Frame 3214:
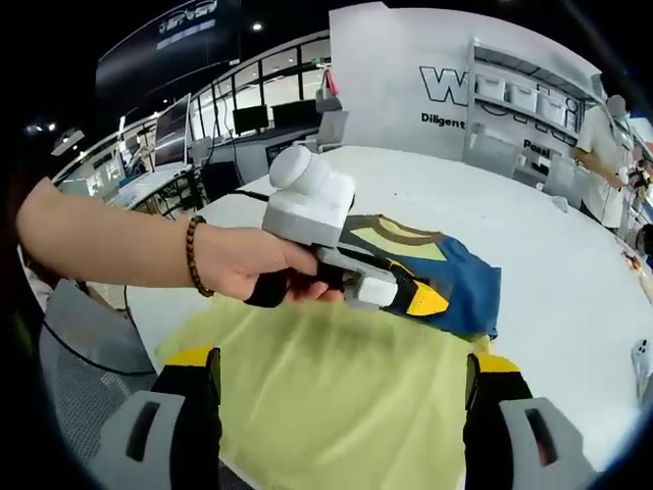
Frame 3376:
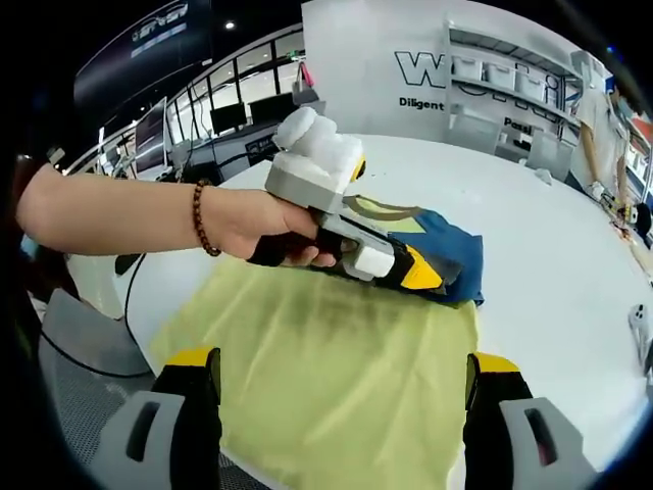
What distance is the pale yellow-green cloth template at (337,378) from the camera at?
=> 17.3 cm
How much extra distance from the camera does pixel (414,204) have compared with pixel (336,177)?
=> 24.4 cm
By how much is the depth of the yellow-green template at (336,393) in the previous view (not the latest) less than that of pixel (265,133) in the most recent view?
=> 183.4 cm
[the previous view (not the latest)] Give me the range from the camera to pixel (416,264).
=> 30.3 cm
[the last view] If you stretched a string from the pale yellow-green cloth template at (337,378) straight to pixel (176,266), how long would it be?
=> 34.3 cm
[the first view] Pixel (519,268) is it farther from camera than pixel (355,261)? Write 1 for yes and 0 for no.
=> 1
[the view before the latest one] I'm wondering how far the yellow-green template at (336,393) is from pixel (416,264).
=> 21.0 cm
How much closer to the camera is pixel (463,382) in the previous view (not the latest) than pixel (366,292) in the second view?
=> 8.2 cm
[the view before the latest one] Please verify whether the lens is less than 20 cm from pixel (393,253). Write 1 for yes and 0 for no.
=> 0
